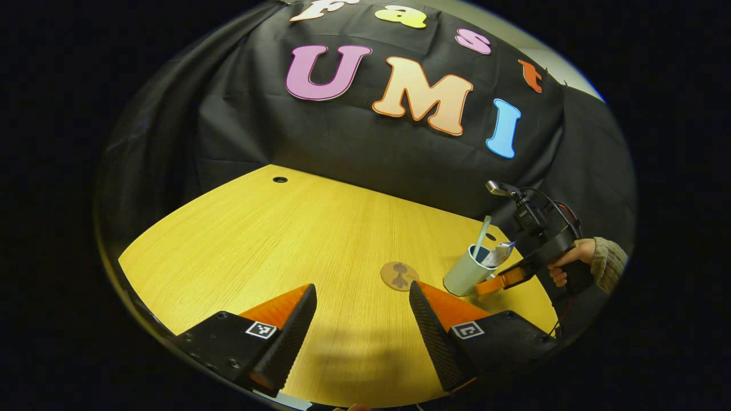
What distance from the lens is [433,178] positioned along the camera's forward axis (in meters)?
0.68

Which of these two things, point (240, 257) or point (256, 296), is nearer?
point (256, 296)

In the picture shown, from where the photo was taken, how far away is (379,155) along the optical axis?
64.1cm

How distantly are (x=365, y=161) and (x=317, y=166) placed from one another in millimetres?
191

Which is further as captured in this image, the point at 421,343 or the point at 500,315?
the point at 421,343

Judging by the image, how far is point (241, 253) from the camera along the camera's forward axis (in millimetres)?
270

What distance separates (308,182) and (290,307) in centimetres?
58.5

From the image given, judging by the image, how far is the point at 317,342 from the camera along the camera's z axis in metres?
0.17

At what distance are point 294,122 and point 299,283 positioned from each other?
0.62 metres

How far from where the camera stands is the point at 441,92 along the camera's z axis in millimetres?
498

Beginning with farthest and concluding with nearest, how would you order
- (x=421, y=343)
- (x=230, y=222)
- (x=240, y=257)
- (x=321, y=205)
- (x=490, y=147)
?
(x=490, y=147) > (x=321, y=205) > (x=230, y=222) > (x=240, y=257) > (x=421, y=343)

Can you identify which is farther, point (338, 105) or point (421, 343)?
point (338, 105)

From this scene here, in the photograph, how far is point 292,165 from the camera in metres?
0.68

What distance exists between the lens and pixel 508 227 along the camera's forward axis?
2.378ft

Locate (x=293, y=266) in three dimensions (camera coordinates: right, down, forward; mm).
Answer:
(-126, 110, 288)

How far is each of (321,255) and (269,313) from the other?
0.828 feet

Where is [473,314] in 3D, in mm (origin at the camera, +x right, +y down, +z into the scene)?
(69, 74, 84)

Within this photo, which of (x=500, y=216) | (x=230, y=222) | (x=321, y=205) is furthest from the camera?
(x=500, y=216)

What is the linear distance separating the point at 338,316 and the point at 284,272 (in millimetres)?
122

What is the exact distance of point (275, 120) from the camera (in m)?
0.56

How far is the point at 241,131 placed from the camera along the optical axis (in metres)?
0.53

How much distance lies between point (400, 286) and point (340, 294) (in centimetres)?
11.3

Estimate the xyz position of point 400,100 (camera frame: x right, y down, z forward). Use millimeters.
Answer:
(123, -441, 525)
